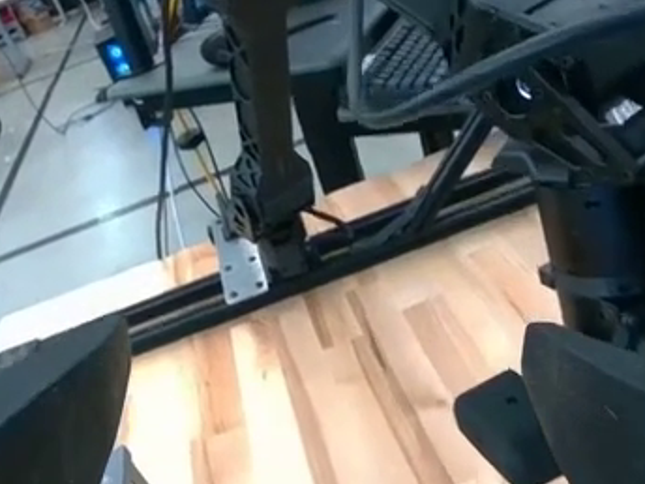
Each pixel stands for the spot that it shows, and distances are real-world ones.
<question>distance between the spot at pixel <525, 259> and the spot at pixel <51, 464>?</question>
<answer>Roughly 60 cm.</answer>
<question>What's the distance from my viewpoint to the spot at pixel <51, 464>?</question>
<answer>Roughly 8 cm.</answer>
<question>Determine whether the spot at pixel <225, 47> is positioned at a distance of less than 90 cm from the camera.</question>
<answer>Yep.</answer>
